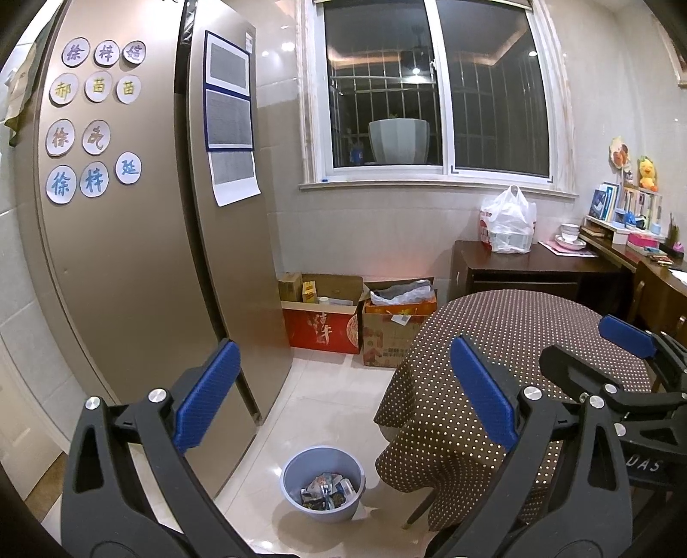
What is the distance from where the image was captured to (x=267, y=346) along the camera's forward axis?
1.105 m

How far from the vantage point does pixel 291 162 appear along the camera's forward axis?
4.526 feet

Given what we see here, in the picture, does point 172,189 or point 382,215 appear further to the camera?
point 382,215

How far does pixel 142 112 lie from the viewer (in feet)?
1.325

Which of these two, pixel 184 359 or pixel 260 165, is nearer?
pixel 184 359

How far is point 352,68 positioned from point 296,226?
102.2 cm

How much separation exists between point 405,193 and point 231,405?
1253 mm

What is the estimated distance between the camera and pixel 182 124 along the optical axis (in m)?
0.588

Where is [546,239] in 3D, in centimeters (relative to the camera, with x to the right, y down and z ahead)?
(115.8, -14.9, 120.5)

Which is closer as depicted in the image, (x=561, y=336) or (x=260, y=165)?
(x=561, y=336)

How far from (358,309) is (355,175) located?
0.741 m

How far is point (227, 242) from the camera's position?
0.816 metres

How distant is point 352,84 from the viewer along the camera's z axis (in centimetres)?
129.4

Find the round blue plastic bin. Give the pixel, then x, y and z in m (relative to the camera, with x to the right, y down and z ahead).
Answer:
(322, 484), at (-0.080, 0.754, 0.677)

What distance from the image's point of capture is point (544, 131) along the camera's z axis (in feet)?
3.536

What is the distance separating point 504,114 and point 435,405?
4.985 feet

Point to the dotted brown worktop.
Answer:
(507,343)

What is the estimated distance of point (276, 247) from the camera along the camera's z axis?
62.82 inches

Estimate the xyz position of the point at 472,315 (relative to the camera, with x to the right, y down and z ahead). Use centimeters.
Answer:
(29.3, 11.7, 56.1)
